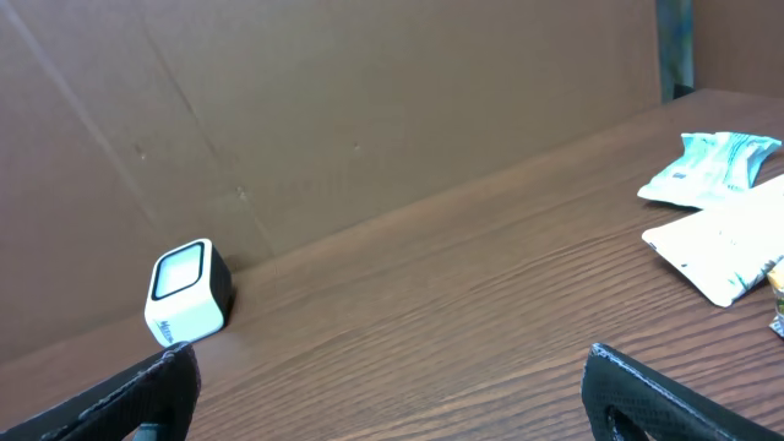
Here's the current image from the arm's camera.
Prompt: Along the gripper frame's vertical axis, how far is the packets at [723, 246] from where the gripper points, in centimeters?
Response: Down: 7.0 centimeters

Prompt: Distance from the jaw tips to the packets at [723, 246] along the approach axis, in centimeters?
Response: ~18.9 centimeters

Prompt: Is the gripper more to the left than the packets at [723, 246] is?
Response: Yep

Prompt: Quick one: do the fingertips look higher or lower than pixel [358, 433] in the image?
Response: Higher

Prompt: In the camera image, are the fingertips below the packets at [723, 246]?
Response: Yep

